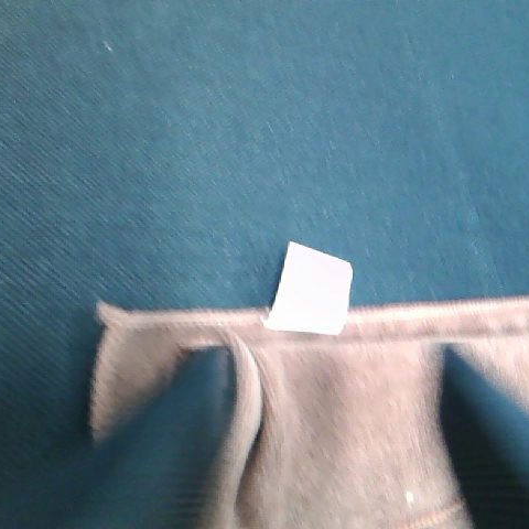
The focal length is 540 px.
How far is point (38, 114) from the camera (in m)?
0.191
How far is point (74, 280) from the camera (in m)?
0.173
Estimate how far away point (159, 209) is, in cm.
19.9
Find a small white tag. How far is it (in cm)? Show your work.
Location: (311, 303)
Edge pixels: (279, 284), (347, 306)
Apparent size = √((347 − 279)² + (306 − 284)²) = 71 px
Physical size ≈ 3.0 cm
Depth = focal length × physical size / apparent size = 540 × 3.0 / 71 = 22.8 cm
